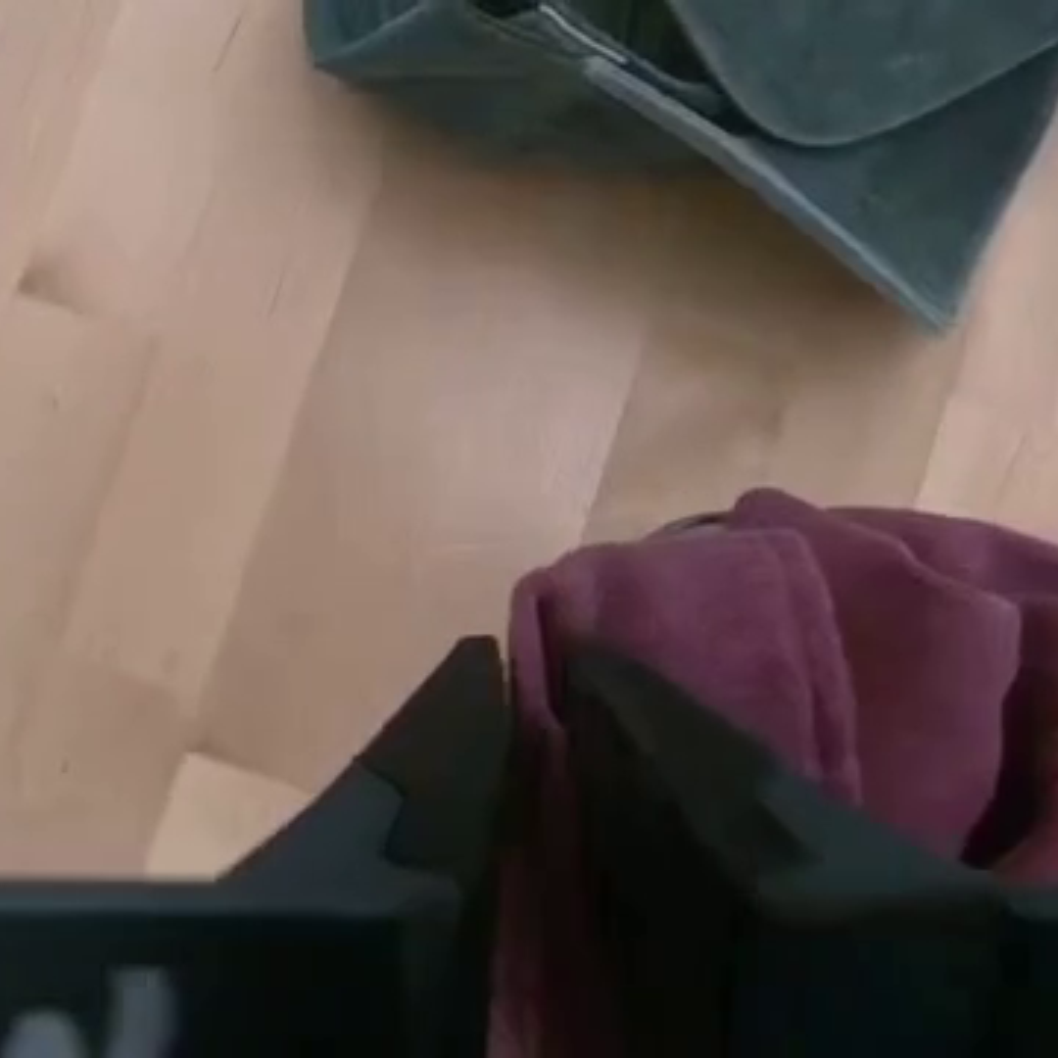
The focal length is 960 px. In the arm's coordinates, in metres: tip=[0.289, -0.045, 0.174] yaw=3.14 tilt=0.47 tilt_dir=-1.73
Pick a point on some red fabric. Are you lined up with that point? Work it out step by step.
Red fabric: at (980, 680)
Where the gripper would land: (414, 654)
Error right in the image ≈ 0.074 m
Error up in the image ≈ 0.000 m
Image right, in the arm's axes = (cos(yaw), sin(yaw)) = (cos(3.14), sin(3.14)) = (-1.000, 0.002)
Image up, in the arm's axes = (-sin(yaw), cos(yaw)) = (-0.002, -1.000)
Move = error right × image right + error up × image up = 0.074 × (-1.000, 0.002) + 0.000 × (-0.002, -1.000) = (-0.074, 0.000) m
New position = tip + move = (0.289, -0.045) + (-0.074, 0.000) = (0.215, -0.045) m
Distance to move = √((-0.074)² + 0.000²) = 0.074 m
Lined up (within 0.02 m)? 0.074 ≥ 0.02, so no
